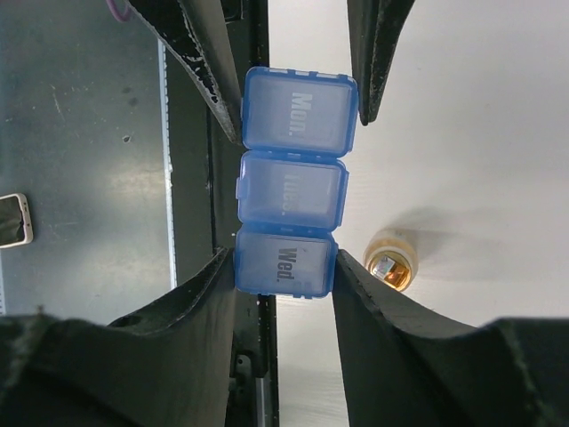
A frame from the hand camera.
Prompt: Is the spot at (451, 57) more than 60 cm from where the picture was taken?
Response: No

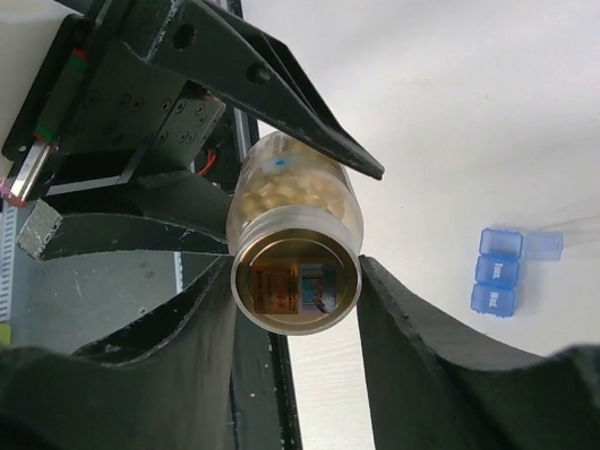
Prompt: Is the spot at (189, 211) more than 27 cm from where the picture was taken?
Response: No

